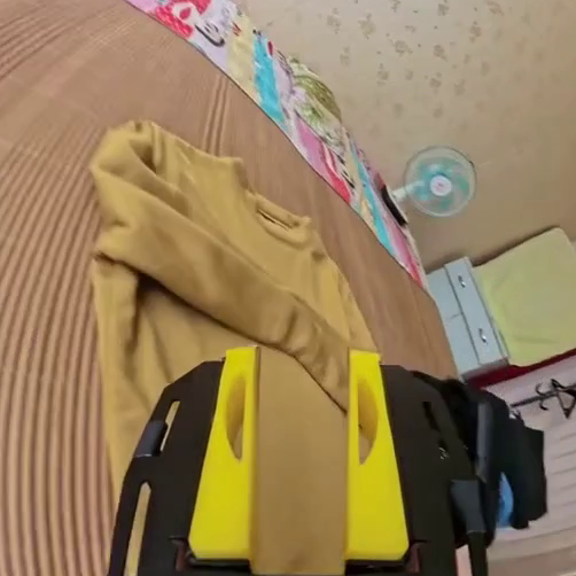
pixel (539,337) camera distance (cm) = 197.7
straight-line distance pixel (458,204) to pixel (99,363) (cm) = 180.1
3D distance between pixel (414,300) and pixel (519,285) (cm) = 173.6
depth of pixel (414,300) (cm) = 118.0
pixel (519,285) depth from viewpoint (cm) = 223.4
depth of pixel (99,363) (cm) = 19.8
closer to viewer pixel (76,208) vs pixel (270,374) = pixel (76,208)
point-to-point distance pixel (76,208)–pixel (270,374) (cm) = 24.8
